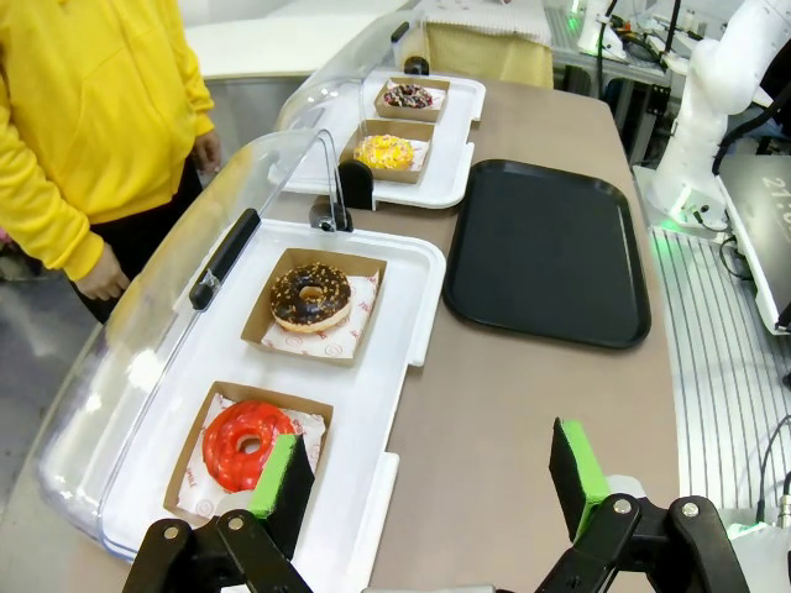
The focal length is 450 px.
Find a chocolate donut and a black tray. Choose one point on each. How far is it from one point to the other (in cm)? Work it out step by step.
Chocolate donut: pixel (312, 297), depth ≈ 49.3 cm
Black tray: pixel (545, 258), depth ≈ 58.0 cm
Gap in the image plane ≈ 30.1 cm
Depth gap = 58.0 - 49.3 = 8.7 cm
Distance = √(gap in the image plane² + depth gap²) = √(30.1² + 8.7²) = 31.3 cm
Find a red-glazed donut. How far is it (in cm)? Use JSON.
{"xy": [249, 420], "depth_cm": 39.5}
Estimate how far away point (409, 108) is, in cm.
77.5
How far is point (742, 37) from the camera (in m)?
0.49
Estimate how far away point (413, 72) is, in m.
0.88
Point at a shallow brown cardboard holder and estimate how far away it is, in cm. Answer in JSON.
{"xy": [410, 130], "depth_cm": 74.9}
